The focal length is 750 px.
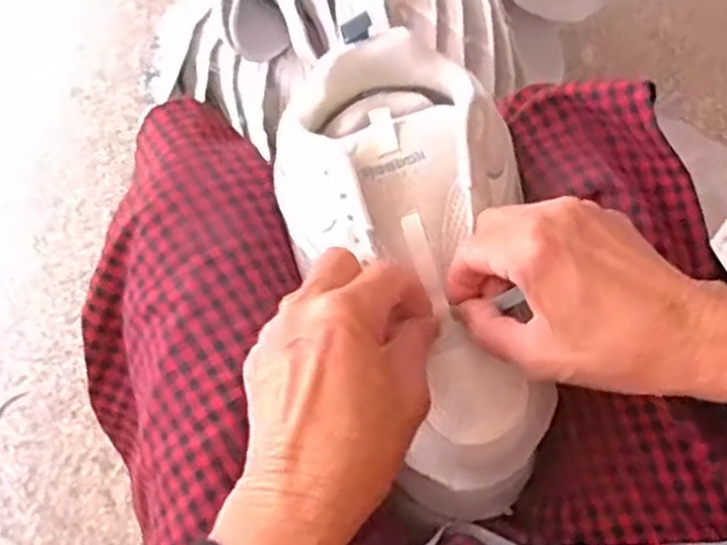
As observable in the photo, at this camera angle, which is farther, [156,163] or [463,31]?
[463,31]

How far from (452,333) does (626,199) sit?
119mm

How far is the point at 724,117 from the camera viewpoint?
3.352ft

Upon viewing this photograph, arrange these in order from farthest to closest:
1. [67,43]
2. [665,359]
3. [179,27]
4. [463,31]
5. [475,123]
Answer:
[67,43] → [179,27] → [463,31] → [475,123] → [665,359]

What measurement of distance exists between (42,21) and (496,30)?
864 millimetres

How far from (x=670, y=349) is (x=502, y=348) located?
7.9 centimetres

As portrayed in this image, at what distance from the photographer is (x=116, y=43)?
48.27 inches

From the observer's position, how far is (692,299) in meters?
0.312

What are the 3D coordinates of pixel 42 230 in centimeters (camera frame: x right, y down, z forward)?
(-41.0, -5.4, 101.3)

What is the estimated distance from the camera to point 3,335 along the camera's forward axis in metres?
0.927

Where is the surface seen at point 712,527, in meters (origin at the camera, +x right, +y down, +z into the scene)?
(0.174, 0.127, 0.361)

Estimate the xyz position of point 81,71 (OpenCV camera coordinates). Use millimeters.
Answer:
(-429, -311, 1207)

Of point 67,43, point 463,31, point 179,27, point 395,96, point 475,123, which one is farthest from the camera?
point 67,43

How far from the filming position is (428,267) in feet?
1.277

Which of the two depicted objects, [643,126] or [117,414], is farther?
[117,414]

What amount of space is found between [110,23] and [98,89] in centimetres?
16.3

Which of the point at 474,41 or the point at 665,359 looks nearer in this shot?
the point at 665,359

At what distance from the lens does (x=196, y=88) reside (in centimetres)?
86.5

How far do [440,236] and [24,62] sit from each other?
3.558 ft

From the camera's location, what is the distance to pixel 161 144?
45.5 cm

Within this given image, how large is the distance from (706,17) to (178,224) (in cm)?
98.7

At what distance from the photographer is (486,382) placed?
1.281 ft

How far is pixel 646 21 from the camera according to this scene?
1.121 m
